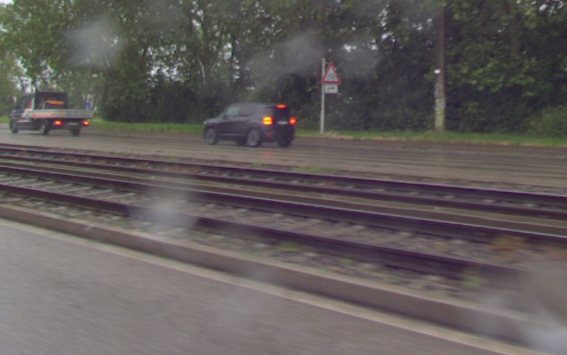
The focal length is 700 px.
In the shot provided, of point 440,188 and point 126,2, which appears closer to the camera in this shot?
point 440,188

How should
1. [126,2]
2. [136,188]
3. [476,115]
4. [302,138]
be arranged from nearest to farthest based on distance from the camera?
[136,188], [302,138], [476,115], [126,2]

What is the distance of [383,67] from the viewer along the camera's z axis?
33703 mm

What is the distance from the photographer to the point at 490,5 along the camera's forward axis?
28.3 m

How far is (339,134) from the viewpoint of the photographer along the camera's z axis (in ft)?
104

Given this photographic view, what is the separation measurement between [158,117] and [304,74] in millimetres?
14863

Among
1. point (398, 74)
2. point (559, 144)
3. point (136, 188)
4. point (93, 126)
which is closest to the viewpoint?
point (136, 188)

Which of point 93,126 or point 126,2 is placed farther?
point 93,126

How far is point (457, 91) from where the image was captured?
30227 millimetres

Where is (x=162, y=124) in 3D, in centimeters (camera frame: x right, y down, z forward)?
(-699, -300, 4121)

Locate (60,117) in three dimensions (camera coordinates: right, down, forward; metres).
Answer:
(-11.59, -3.10, 37.36)

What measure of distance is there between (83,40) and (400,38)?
2574cm

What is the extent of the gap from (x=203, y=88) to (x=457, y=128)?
21105mm

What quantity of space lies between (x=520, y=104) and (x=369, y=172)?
650 inches

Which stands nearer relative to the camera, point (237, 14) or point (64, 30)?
point (237, 14)

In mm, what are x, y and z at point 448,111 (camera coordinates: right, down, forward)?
(7244, -2797, 30189)

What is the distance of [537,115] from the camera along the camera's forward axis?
26644 millimetres

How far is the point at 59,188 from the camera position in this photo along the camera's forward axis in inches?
462

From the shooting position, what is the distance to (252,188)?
34.2 ft

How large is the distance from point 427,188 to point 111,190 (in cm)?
494

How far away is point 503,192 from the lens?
33.3ft

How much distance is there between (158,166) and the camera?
45.3 feet

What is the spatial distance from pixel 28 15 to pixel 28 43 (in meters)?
2.12
